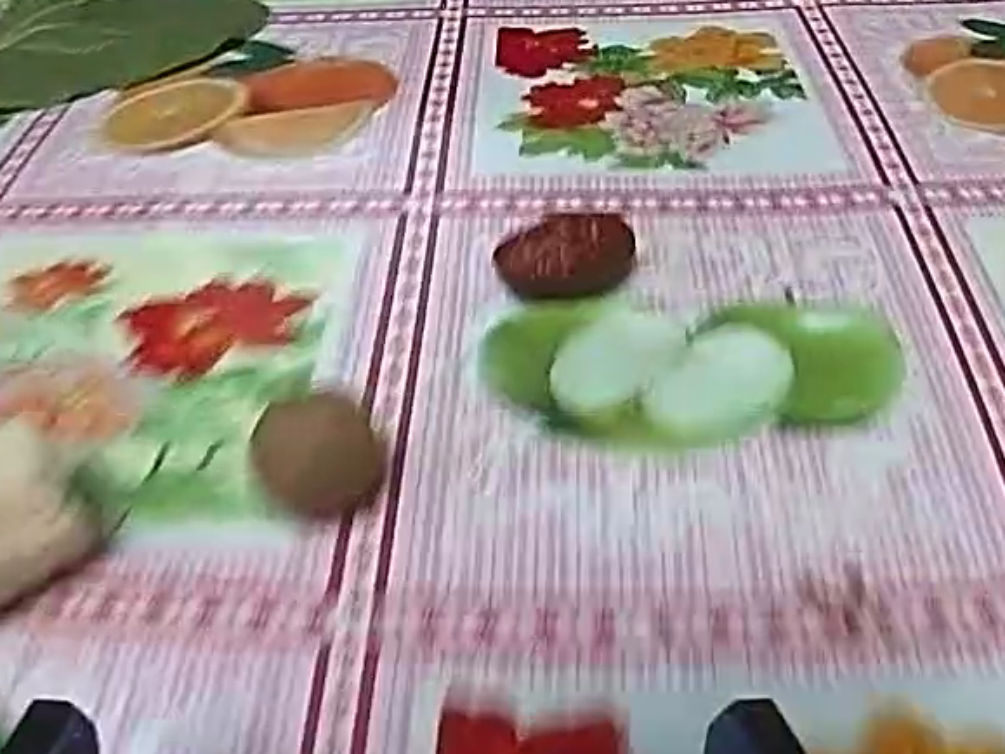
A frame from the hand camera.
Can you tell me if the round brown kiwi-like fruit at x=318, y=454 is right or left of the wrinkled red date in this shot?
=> Left
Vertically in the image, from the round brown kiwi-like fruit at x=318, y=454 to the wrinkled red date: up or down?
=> Up
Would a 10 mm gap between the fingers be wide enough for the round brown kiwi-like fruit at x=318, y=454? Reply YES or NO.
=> NO
